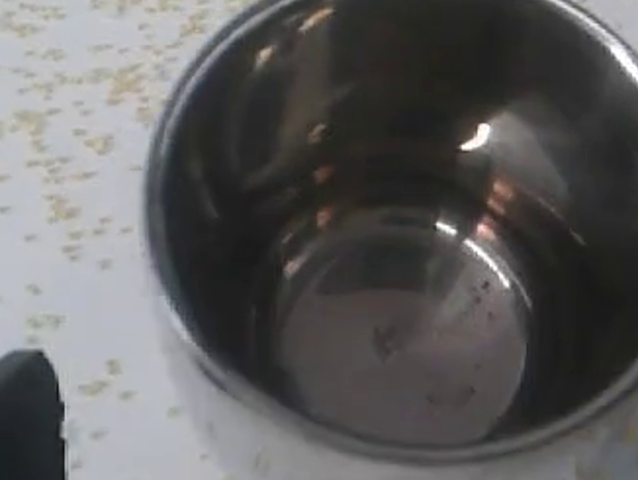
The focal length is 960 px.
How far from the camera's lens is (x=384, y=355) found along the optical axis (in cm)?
18.2

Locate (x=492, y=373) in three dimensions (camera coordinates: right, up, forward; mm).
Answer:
(32, -25, 180)

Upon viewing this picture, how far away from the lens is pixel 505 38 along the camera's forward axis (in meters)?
0.139

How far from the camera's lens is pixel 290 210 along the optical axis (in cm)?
17.6

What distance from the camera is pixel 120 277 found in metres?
0.195

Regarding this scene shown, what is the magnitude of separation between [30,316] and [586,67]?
0.117 meters

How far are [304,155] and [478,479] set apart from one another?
0.069 metres

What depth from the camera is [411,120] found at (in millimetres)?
161

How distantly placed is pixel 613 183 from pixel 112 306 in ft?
0.330

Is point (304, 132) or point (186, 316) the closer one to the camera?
point (186, 316)

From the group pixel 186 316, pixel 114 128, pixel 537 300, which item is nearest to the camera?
pixel 186 316

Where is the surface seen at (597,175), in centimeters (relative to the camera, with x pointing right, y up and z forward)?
(4.3, 1.0, 14.5)

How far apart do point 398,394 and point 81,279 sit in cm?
6.6

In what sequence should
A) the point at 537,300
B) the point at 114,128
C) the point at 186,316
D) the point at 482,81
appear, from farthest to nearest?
the point at 114,128 > the point at 537,300 > the point at 482,81 > the point at 186,316

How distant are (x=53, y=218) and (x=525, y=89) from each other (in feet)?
0.337

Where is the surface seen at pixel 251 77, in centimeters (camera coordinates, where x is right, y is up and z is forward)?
(-1.0, 2.3, 13.8)

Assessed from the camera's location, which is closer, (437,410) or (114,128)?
(437,410)

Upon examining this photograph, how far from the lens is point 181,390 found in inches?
7.30

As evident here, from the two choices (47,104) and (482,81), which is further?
(47,104)

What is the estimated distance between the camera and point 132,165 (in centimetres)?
20.4

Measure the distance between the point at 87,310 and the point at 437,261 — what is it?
6.8 cm

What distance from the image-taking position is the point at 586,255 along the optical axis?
0.514 feet

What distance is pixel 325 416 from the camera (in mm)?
179
